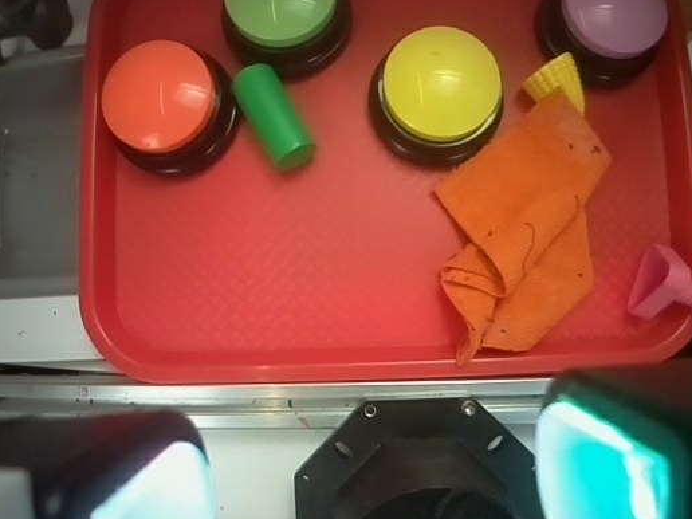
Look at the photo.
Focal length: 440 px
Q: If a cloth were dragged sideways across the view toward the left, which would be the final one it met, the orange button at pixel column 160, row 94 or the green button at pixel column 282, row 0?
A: the orange button
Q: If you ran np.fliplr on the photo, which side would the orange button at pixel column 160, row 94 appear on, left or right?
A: right
